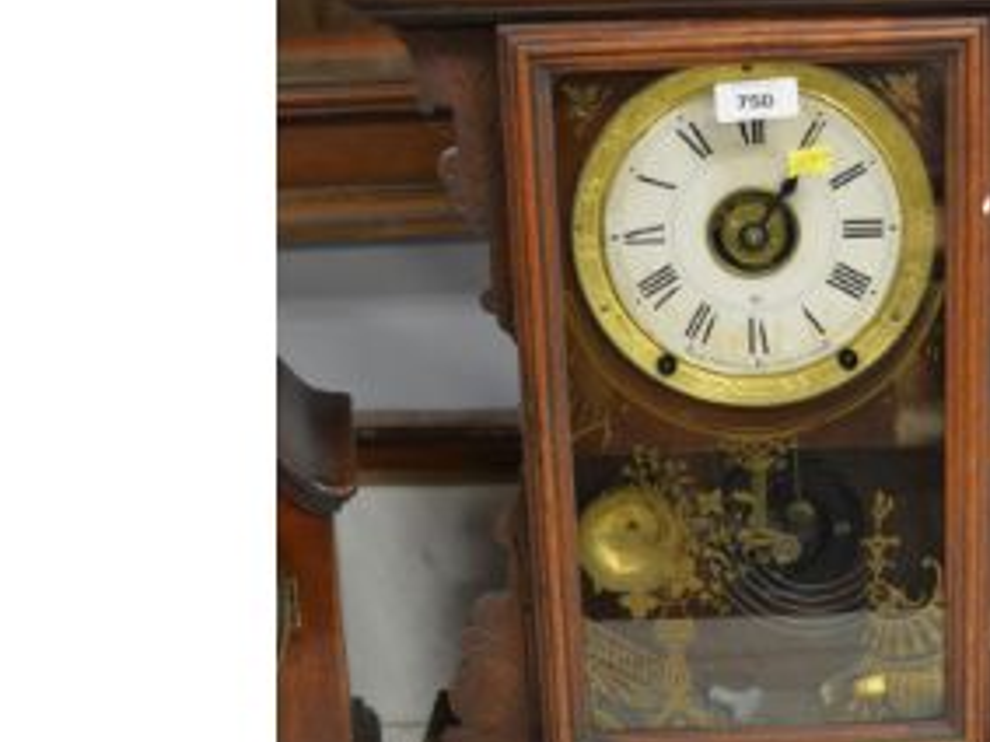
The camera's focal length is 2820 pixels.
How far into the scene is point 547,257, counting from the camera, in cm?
That's 134.8 centimetres.
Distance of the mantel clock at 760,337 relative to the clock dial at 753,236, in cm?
Just about 5.1 centimetres.
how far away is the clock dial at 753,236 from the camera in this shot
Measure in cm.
Somewhere near 135.6 centimetres.
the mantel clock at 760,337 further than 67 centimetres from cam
yes
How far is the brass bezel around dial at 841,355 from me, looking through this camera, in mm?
Close to 1372 millimetres.
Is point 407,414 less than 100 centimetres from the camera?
no
